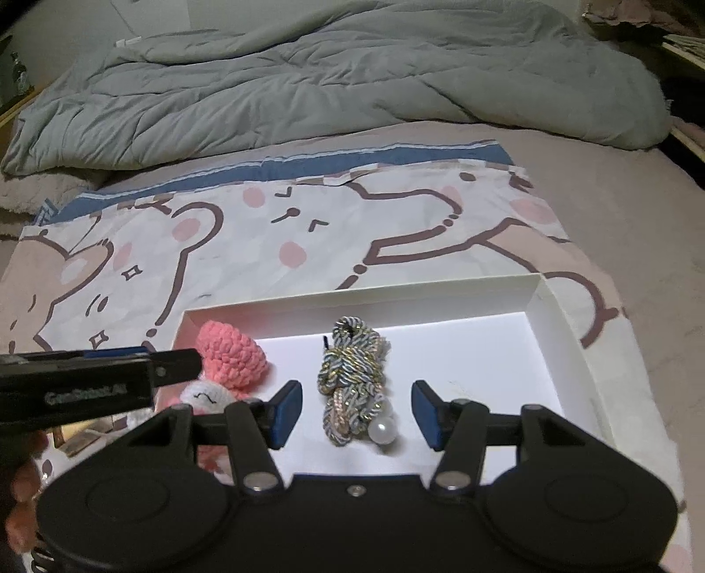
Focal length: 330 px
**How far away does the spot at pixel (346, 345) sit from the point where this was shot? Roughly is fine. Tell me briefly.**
Looks like 24 cm.

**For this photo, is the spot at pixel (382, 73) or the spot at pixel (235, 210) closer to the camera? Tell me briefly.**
That's the spot at pixel (235, 210).

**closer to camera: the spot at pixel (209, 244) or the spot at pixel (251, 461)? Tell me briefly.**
The nearer one is the spot at pixel (251, 461).

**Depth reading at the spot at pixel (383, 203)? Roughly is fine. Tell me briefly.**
Roughly 39 cm from the viewpoint.

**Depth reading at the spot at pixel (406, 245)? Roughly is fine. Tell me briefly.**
The spot at pixel (406, 245) sits about 35 cm away.

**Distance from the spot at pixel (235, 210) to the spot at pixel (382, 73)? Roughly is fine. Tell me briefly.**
Around 41 cm, point to point.

